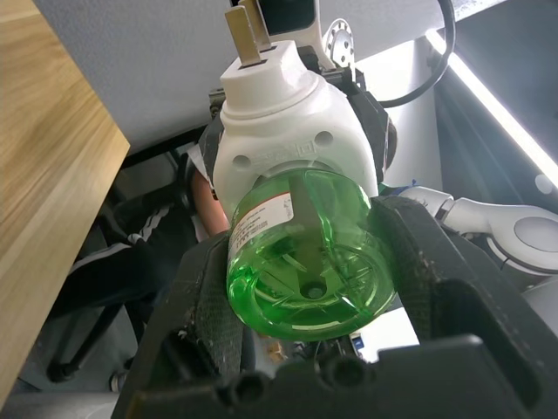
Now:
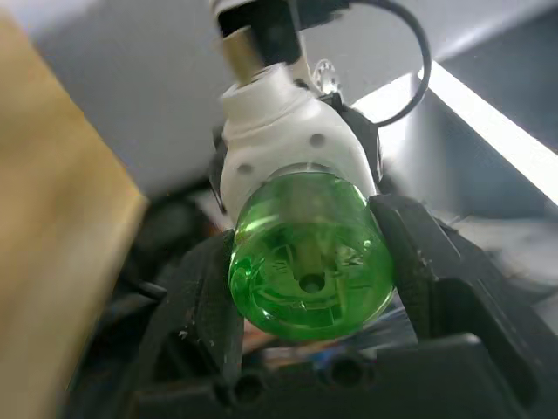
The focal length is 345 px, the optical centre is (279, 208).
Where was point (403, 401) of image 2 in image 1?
on the gripper
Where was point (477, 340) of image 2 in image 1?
on the gripper
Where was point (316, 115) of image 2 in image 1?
moved
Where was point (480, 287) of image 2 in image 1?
on the gripper
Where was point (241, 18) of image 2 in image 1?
out of view
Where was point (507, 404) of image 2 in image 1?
on the gripper
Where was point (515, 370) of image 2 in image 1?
on the gripper
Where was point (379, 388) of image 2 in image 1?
on the gripper
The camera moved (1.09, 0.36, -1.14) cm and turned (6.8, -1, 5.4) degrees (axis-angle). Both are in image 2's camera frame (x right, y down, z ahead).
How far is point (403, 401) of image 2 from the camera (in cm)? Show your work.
Match in image 1: it moves with the camera, so can't triangulate
Estimated depth ≈ 5.1 cm
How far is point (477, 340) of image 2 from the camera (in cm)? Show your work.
Match in image 1: it moves with the camera, so can't triangulate
Estimated depth ≈ 5.8 cm
